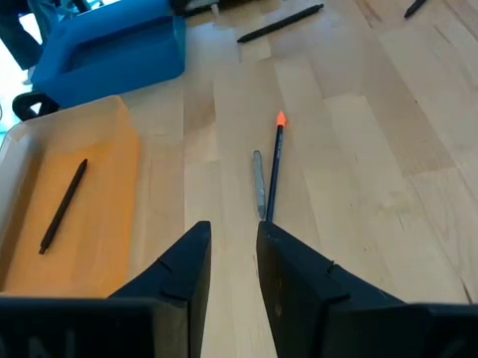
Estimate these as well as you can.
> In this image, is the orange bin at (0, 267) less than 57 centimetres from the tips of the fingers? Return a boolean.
True
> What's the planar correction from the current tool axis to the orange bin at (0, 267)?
Left: 27.2 centimetres and down: 18.4 centimetres
